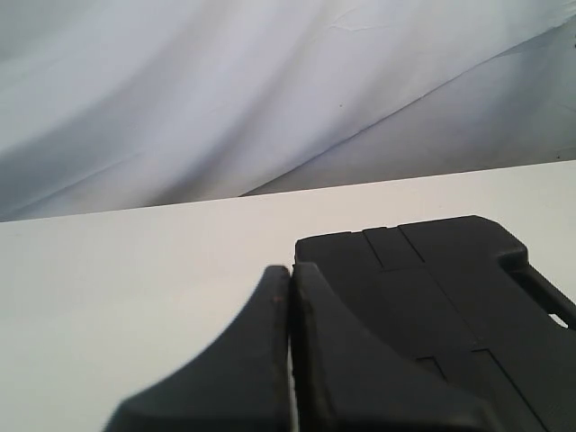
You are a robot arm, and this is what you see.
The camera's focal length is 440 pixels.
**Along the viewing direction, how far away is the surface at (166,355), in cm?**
41.2 centimeters

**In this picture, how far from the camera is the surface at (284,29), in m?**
0.866 meters

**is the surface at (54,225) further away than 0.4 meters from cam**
yes

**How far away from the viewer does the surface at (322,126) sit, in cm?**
94.6 centimeters

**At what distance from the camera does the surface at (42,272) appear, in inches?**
22.3 inches

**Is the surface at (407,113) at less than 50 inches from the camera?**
yes

